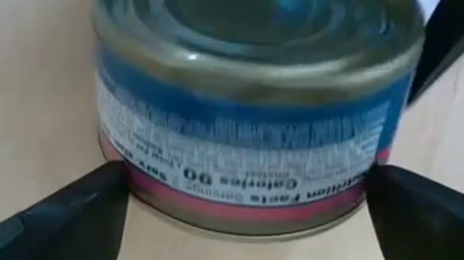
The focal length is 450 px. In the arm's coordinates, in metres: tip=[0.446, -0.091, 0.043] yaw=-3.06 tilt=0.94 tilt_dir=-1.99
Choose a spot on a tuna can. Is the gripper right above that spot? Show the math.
Tuna can: at (261, 31)
Spot straight below the gripper: (236, 179)
Error right in the picture: about -0.013 m, after correcting for the viewing angle (in raw pixels, the point is right of the landing spot)
Error up in the picture: about 0.023 m
Picture right, in the arm's axes = (cos(yaw), sin(yaw)) = (cos(-3.06), sin(-3.06)) = (-0.997, -0.082)
Picture up, in the arm's axes = (-sin(yaw), cos(yaw)) = (0.082, -0.997)
Move = error right * picture right + error up * picture up = -0.013 * (-0.997, -0.082) + 0.023 * (0.082, -0.997) = (0.015, -0.022) m
New position = tip + move = (0.446, -0.091) + (0.015, -0.022) = (0.461, -0.113) m
Length of the move = sqrt(0.015^2 + (-0.022)^2) = 0.027 m
Lined up (within 0.02 m)? 0.027 >= 0.02, so no
